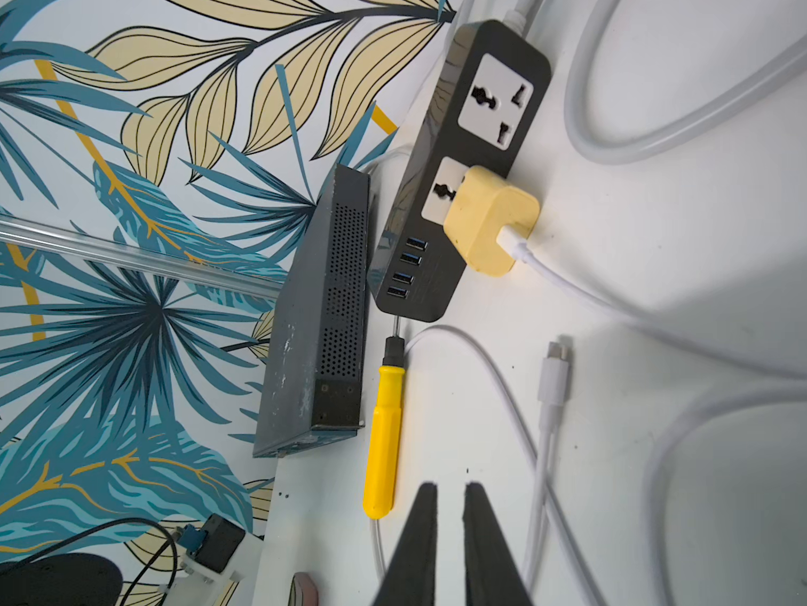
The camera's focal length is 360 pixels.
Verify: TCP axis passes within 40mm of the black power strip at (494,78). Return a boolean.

false

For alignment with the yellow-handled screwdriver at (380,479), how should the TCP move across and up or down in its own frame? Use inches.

It's 1.9in to the left and 5.0in down in the gripper's frame.

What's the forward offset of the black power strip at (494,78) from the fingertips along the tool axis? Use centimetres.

About 15.4cm.

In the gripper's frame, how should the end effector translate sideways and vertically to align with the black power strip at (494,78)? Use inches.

The sideways and vertical offset from the gripper's axis to the black power strip at (494,78) is 0.8in to the right and 3.9in up.

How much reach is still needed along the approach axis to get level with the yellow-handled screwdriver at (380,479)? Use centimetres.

10.6cm from the fingertips.

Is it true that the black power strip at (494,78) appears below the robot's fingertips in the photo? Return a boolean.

False.

